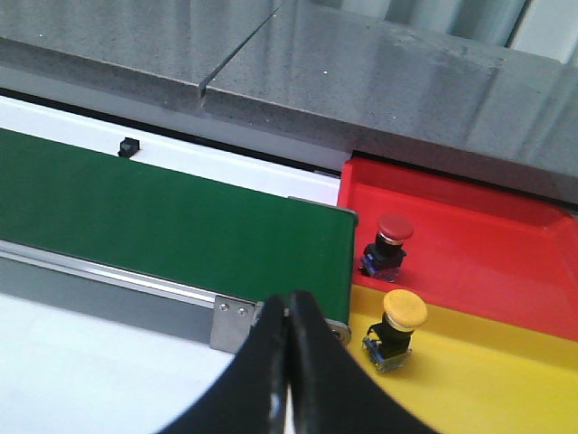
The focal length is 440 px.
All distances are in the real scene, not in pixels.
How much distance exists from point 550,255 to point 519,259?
5.4 cm

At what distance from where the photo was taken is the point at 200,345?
40.0cm

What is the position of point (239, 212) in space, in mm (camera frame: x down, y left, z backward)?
(6, 47, -444)

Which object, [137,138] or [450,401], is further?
[137,138]

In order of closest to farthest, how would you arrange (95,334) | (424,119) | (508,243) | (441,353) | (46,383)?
1. (46,383)
2. (95,334)
3. (441,353)
4. (508,243)
5. (424,119)

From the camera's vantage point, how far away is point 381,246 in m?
0.466

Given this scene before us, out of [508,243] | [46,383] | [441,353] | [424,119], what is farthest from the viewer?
[424,119]

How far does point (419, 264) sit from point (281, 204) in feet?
0.624

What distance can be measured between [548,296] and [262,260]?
1.169 feet

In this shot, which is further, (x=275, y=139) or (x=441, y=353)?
(x=275, y=139)

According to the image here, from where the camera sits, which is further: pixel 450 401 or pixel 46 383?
pixel 450 401

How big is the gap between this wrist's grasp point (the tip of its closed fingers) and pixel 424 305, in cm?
28.9

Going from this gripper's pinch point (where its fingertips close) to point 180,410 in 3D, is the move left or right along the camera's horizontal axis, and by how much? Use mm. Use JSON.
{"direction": "left", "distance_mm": 86}

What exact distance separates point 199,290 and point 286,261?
0.276ft

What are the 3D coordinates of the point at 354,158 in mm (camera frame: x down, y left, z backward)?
(-68, -97, -631)

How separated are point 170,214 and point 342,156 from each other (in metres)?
0.296

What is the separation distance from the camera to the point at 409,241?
0.562 meters

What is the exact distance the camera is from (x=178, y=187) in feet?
1.509

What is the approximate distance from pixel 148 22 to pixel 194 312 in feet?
1.797

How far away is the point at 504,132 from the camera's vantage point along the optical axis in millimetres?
651

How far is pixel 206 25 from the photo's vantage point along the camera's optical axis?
31.33 inches

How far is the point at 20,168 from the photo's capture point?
445 millimetres

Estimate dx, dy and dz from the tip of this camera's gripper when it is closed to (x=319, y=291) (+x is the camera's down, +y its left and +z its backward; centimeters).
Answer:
(4.1, -2.5, -26.5)

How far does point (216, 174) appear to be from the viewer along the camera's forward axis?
2.010 ft

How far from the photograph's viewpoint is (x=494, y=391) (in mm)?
411

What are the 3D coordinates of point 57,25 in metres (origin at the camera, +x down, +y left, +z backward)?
(-0.273, 0.346, -0.678)

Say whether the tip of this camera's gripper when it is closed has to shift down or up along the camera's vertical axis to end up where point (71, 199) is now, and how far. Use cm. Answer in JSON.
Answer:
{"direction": "up", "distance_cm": 3.9}
